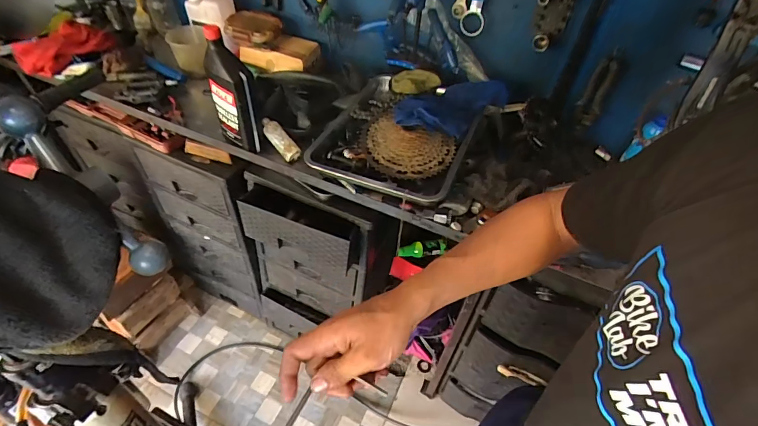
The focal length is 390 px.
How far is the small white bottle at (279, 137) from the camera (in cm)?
88.6
